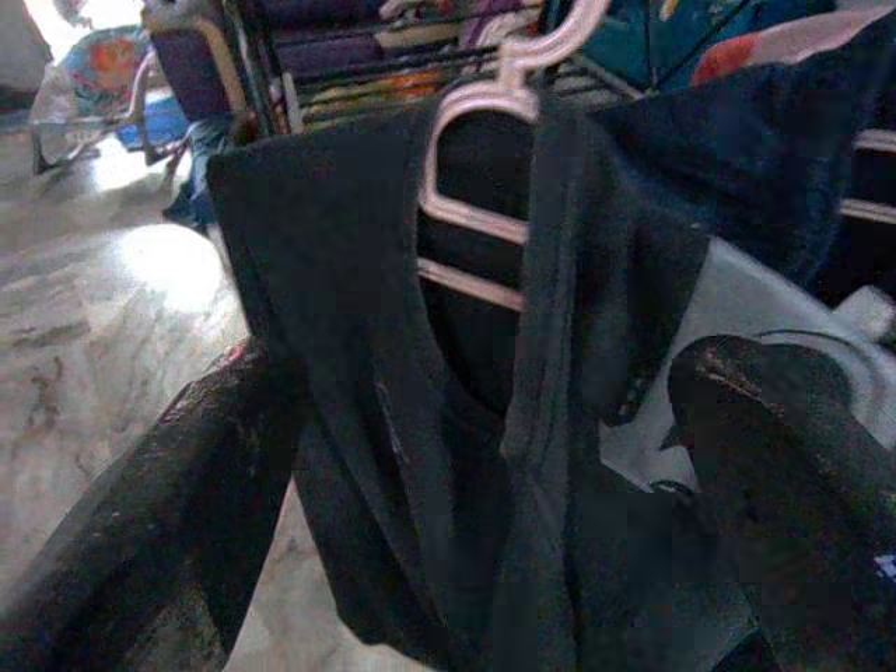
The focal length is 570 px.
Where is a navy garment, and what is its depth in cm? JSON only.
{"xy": [745, 153], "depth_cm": 25.8}
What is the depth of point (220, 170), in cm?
25.2
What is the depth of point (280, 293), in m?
0.279
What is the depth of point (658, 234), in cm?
17.6
